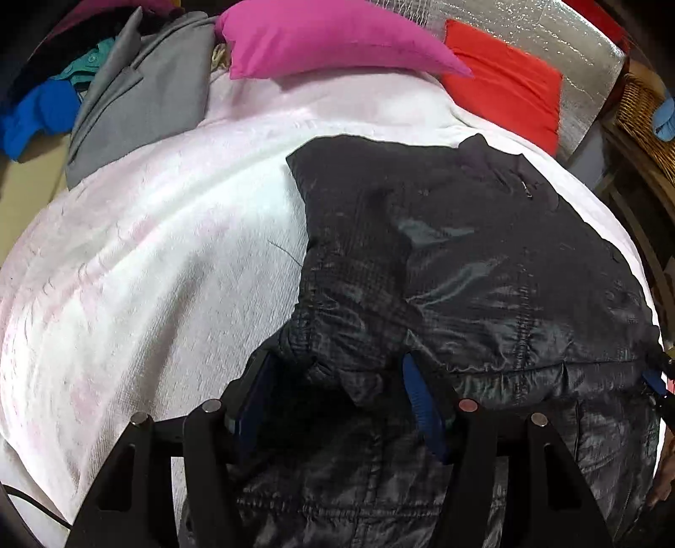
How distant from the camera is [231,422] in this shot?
0.217 feet

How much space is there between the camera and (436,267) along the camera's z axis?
0.136m

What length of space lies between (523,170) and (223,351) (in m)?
0.417

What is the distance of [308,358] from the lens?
4.19 inches

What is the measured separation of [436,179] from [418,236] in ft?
0.200

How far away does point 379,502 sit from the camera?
0.092 m

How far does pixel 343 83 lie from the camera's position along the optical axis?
1.035 ft

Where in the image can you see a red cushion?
(506, 76)

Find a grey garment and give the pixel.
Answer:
[139, 97]

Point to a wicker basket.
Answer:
(645,113)

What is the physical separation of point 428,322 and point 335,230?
0.066m

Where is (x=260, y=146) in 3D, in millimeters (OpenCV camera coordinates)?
(-83, -153, 239)

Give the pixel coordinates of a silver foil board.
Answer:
(548, 30)

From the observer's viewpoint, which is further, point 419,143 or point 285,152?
point 419,143

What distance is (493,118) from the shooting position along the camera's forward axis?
445 mm

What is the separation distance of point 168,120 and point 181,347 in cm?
36.0

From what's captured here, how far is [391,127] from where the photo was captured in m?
0.327

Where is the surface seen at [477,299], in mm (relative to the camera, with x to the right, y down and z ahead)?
(78, 6, 129)

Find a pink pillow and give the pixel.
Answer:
(329, 38)

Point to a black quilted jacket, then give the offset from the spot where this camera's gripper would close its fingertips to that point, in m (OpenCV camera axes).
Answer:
(484, 274), offset (0.087, -0.043, 0.004)

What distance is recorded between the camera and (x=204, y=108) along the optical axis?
310 mm

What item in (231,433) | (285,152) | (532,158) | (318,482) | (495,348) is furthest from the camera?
(532,158)

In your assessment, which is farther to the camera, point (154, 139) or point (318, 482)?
point (154, 139)
